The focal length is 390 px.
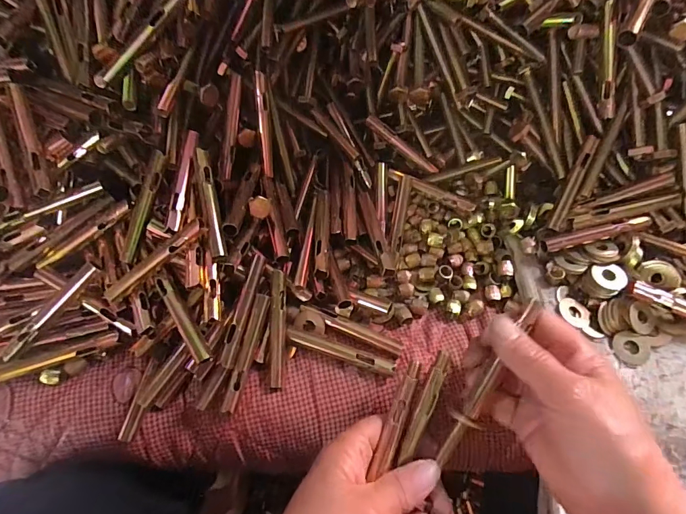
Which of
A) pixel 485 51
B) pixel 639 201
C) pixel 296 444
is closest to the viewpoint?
pixel 296 444

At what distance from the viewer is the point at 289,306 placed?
31.0 centimetres

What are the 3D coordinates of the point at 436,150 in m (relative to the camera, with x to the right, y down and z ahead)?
(0.090, -0.102, 0.374)

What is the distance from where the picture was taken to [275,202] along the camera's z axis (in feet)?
1.070

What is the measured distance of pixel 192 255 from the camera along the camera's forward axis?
0.914 feet

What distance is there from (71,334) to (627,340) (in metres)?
0.408

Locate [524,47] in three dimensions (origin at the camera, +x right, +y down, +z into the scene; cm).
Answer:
(15.5, -17.9, 33.4)

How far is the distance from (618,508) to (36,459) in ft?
1.189

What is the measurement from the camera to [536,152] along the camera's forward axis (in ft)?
1.085

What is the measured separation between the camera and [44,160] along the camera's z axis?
28.1 cm

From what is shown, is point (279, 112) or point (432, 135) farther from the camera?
point (432, 135)

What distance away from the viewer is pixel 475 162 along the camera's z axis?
359 millimetres

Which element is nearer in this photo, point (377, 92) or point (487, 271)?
point (487, 271)

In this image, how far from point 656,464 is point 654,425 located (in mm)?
106

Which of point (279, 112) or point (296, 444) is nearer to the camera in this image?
point (296, 444)

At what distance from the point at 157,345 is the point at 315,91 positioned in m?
0.256

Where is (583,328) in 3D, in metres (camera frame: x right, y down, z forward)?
(0.179, 0.053, 0.290)

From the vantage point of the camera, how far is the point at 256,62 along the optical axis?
33.9 centimetres

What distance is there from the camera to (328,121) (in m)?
0.349

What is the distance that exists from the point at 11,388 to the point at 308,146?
0.975ft

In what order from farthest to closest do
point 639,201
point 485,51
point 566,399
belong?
point 485,51
point 639,201
point 566,399

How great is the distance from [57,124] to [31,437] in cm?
22.3

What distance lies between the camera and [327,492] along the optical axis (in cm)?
20.6
